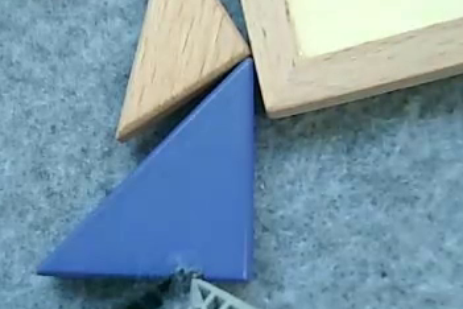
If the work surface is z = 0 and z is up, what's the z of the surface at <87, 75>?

It's 0.0 centimetres up.

